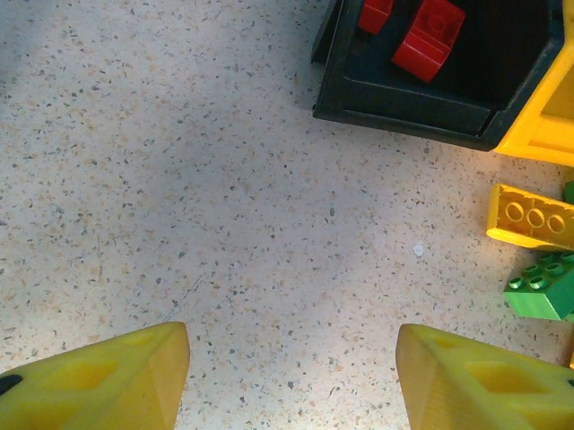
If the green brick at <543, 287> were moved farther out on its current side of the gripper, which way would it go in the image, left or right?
right

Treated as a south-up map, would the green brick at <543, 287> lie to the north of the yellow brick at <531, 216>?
yes

